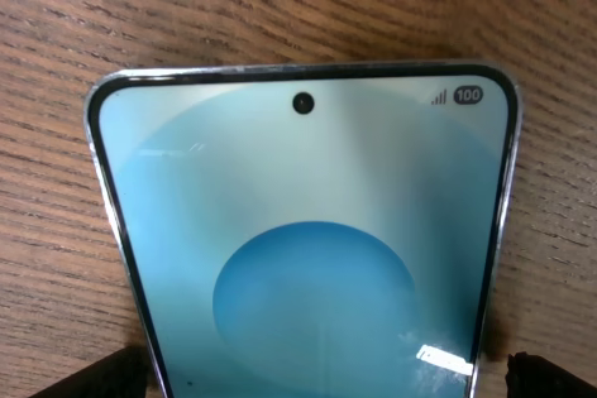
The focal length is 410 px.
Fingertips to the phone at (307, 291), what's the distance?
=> 2.5 centimeters
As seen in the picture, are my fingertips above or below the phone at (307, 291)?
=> below
